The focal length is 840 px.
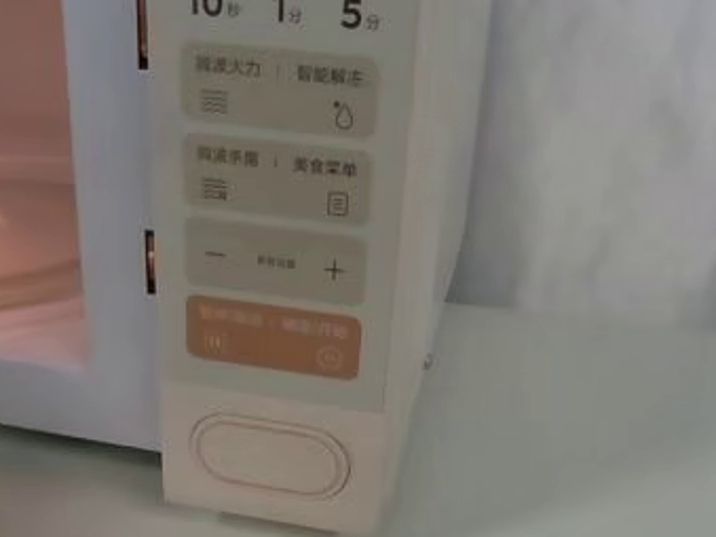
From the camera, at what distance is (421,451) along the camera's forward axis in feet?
1.223

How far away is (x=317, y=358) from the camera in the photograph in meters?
0.271

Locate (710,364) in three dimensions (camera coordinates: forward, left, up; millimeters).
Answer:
(476, -205, -56)

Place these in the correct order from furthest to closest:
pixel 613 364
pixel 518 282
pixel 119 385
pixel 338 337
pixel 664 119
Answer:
pixel 518 282, pixel 664 119, pixel 613 364, pixel 119 385, pixel 338 337

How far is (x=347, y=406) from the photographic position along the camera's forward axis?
27.6 cm

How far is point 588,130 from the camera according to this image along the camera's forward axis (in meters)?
0.572

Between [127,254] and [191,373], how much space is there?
4.5 centimetres

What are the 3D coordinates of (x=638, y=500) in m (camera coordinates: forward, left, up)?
(0.351, -0.121, -0.100)

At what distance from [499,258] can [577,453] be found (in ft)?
0.820

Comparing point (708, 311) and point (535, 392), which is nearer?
point (535, 392)

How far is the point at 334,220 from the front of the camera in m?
0.253

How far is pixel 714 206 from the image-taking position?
1.877ft

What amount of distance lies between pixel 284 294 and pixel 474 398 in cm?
18.4

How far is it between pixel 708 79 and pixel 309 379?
40.1 centimetres

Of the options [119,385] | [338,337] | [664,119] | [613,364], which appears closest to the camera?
[338,337]

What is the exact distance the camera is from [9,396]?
1.005 ft

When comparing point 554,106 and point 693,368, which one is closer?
point 693,368

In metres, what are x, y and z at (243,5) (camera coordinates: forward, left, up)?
(0.237, 0.032, 0.073)

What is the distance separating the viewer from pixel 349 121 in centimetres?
24.2

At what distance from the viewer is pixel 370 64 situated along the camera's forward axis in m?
0.236

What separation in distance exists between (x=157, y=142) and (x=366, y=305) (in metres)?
0.081

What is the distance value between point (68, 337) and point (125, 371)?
38 millimetres

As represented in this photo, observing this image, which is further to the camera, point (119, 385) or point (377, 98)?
point (119, 385)
